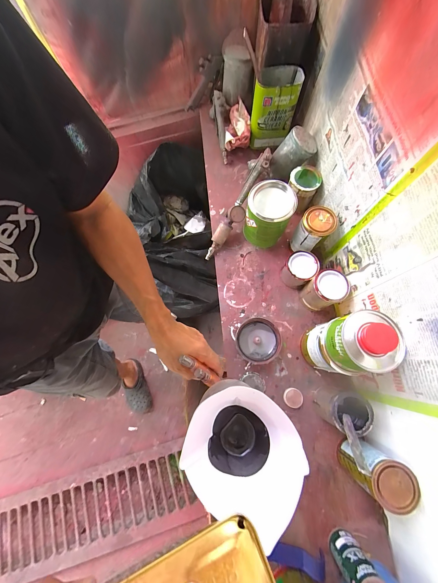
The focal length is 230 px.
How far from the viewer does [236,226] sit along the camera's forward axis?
0.646 meters

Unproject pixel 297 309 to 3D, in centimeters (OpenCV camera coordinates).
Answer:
(19.8, 4.5, 58.6)

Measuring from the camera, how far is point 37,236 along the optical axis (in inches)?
9.77

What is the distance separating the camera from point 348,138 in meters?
0.460

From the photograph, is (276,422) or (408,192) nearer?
(276,422)

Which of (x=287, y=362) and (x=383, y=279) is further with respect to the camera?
(x=287, y=362)

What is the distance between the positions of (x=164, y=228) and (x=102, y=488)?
4.154ft

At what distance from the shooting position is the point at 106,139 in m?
0.281

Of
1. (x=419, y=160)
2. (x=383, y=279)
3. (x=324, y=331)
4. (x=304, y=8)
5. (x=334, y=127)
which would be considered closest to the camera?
(x=419, y=160)

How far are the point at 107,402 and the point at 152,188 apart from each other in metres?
1.062

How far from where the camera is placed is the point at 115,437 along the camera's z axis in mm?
1129

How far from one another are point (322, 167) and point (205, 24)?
496mm

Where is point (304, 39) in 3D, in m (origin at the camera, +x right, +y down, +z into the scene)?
(0.194, -0.574, 0.525)

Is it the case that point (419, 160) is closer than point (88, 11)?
Yes

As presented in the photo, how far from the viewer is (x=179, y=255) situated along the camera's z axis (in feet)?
2.890

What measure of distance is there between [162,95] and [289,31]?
42.3 cm

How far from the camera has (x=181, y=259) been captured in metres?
0.877

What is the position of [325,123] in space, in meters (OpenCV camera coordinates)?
(0.246, -0.388, 0.533)

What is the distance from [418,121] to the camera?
31.5cm

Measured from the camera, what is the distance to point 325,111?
0.540m

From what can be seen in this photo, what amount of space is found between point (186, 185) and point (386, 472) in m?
1.029

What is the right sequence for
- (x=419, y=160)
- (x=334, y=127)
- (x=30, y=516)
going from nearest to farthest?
1. (x=419, y=160)
2. (x=334, y=127)
3. (x=30, y=516)

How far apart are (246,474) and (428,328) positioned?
315mm
